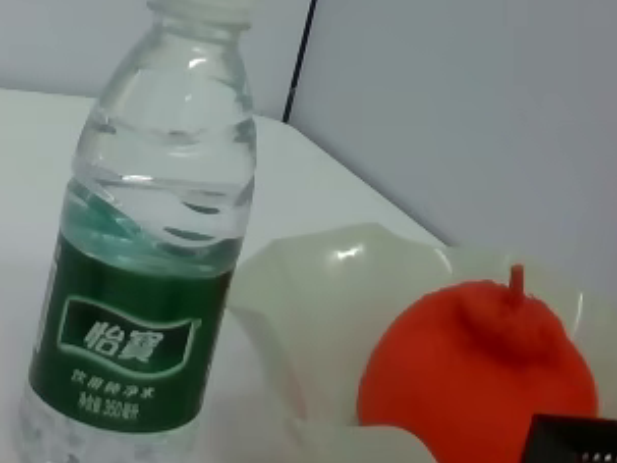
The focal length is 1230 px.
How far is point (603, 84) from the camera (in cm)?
63.3
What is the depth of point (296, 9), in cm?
90.7
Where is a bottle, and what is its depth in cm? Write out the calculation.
Location: (145, 284)
Opposite edges: (63, 204), (241, 249)
Span in the image = √((241 − 63)² + (249 − 204)²) = 184 px
Actual span ≈ 5.8 cm
Depth = focal length × actual span ÷ span in the image = 1230 × 5.8 ÷ 184 = 38.8 cm
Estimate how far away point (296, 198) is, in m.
0.749
